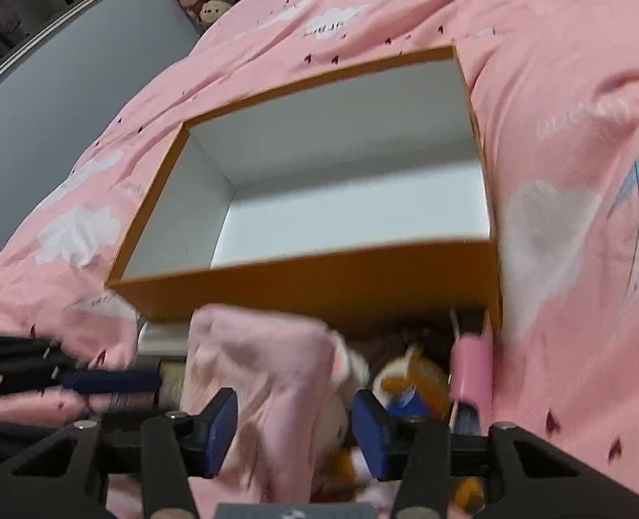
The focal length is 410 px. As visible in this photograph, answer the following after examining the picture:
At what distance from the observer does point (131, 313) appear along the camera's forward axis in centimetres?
42.2

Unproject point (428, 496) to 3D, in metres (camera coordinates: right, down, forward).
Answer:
(0.019, 0.038, 0.059)

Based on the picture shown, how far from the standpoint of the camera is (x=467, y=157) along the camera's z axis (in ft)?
1.296

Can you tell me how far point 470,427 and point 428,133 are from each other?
0.974ft

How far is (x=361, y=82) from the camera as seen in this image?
363mm

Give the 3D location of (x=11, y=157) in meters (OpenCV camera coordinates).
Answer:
(-1.154, -0.425, 1.246)

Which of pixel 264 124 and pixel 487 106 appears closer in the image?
pixel 487 106

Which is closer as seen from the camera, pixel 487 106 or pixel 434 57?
pixel 434 57

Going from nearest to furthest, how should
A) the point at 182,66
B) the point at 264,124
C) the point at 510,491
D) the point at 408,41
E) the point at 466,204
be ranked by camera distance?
the point at 510,491 → the point at 466,204 → the point at 264,124 → the point at 408,41 → the point at 182,66

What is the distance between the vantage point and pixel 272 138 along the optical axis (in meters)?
0.442

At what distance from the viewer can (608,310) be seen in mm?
209

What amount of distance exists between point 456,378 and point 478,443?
5.78 inches

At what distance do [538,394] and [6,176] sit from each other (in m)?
1.695

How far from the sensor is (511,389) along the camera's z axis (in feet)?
0.867

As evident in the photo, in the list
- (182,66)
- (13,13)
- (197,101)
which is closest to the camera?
(197,101)

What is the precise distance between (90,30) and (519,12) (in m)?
1.806

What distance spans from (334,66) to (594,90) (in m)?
0.395

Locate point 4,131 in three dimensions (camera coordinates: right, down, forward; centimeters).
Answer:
(-117.8, -52.6, 120.7)

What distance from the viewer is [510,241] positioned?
304 mm

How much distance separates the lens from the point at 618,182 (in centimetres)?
22.2

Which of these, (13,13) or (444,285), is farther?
(13,13)

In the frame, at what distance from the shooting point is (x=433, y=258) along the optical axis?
22.3cm

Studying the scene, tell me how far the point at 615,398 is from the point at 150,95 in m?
0.965
